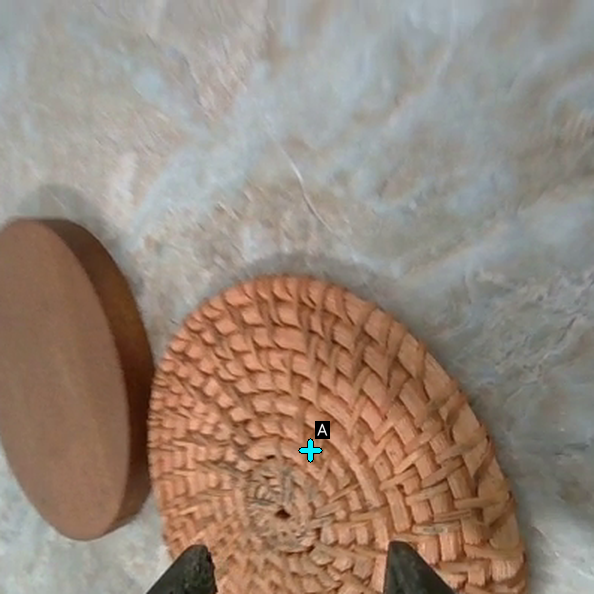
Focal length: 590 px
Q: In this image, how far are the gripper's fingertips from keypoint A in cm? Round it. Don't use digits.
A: three centimetres
